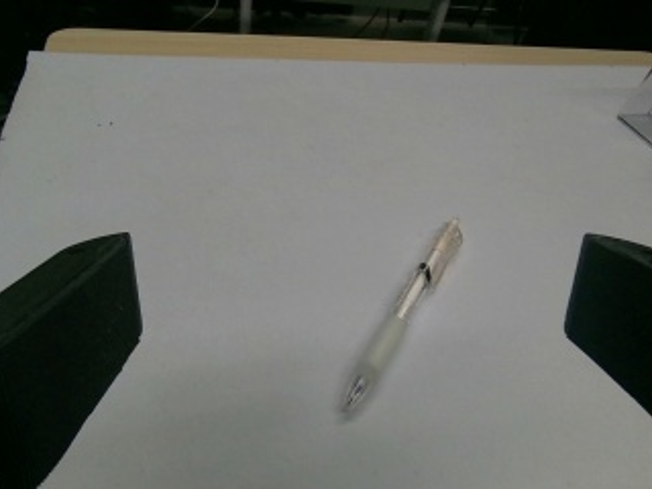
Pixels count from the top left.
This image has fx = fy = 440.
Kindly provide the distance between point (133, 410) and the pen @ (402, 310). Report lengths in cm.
13.4
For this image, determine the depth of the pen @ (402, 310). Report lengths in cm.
23.2
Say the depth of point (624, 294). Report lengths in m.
0.078
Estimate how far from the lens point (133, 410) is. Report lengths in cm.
18.3
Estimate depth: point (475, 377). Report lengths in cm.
21.8
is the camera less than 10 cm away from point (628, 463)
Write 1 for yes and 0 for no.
0
